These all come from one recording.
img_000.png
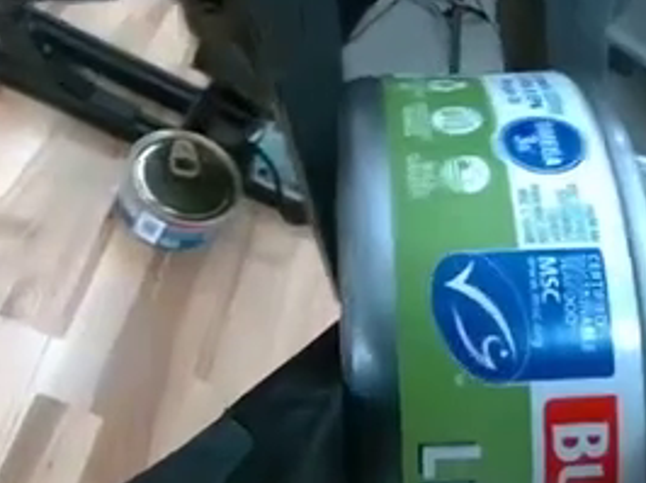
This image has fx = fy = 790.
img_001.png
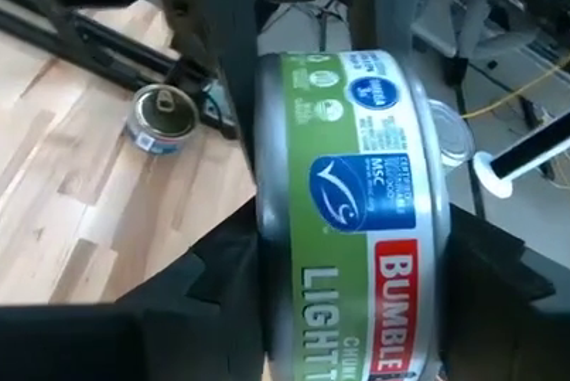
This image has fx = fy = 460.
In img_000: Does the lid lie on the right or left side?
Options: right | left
left
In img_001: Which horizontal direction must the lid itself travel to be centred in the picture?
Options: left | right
right
